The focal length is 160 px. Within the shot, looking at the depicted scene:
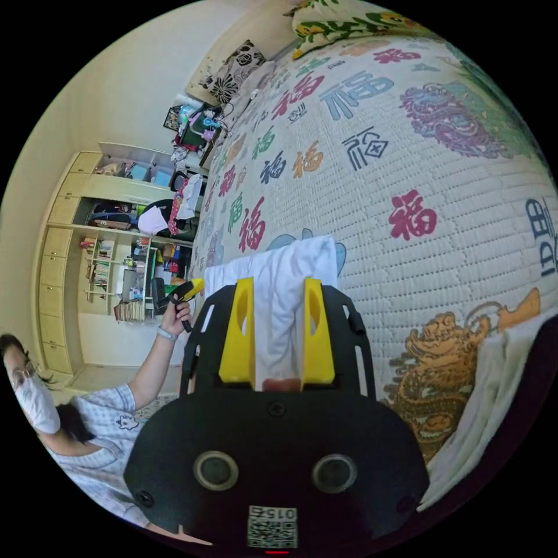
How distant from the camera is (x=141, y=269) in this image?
4.693ft

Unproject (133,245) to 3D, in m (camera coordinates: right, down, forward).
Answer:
(-1.779, -0.462, 1.503)

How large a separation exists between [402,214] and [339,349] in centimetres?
10.4

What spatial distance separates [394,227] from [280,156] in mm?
219

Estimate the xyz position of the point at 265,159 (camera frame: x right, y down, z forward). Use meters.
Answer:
(-0.024, -0.227, 0.250)

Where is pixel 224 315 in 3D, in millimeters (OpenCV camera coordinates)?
(-30, 17, 85)

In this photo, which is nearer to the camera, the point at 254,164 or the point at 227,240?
the point at 254,164

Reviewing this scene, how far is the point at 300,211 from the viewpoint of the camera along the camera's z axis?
0.568 ft

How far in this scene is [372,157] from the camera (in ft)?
0.349

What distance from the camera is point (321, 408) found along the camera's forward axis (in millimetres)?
44

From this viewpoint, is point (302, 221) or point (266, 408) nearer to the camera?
point (266, 408)

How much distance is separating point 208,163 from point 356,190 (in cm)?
153.8

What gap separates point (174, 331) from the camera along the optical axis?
0.407 meters

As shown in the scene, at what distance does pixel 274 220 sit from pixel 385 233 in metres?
0.146

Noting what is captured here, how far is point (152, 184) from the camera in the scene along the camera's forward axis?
1353mm

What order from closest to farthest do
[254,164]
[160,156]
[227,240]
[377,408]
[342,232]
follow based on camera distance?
[377,408] → [342,232] → [254,164] → [227,240] → [160,156]

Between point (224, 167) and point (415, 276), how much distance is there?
64.1cm

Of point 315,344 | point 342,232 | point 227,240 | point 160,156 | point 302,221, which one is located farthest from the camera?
point 160,156

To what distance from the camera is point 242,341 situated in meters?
0.072

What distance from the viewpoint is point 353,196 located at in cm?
12.4

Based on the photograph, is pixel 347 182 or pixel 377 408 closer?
pixel 377 408

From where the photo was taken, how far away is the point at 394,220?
0.097 meters

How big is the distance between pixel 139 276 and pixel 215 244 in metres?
1.780
